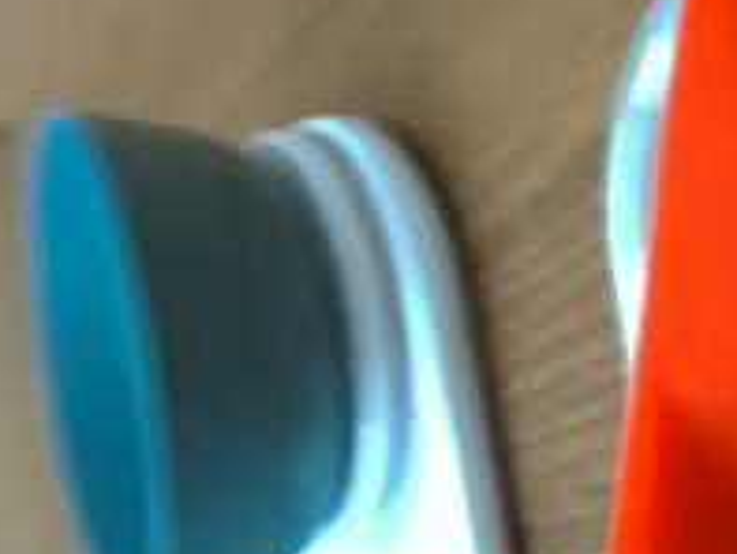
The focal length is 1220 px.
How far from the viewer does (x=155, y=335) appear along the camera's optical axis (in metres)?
0.332

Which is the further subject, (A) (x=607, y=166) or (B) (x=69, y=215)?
(B) (x=69, y=215)

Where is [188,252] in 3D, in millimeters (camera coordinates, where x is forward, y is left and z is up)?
(345, 46, 5)

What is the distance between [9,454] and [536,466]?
86.5 cm

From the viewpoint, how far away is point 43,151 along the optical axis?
1.411 ft

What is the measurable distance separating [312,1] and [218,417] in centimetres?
20.3

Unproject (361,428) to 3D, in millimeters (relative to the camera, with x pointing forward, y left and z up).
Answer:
(372, 1, -46)

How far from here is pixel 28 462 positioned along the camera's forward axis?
3.745 feet

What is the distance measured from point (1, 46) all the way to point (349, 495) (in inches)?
25.73

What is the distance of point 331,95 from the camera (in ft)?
1.566

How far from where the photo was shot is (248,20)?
55.5cm

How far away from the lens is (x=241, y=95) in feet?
1.889

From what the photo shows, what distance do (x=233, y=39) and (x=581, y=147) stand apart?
28.5 cm

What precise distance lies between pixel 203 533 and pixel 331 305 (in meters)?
0.074

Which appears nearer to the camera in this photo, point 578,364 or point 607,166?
point 607,166

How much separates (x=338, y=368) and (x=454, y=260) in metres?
0.050

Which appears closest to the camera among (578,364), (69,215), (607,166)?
(607,166)

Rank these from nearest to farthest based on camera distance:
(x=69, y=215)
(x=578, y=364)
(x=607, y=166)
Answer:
(x=607, y=166) < (x=578, y=364) < (x=69, y=215)

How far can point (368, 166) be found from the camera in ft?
1.285

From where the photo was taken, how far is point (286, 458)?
0.357 m

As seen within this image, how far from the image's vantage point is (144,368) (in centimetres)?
33.1

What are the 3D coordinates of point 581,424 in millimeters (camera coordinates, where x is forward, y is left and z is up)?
(330, -59, -40)
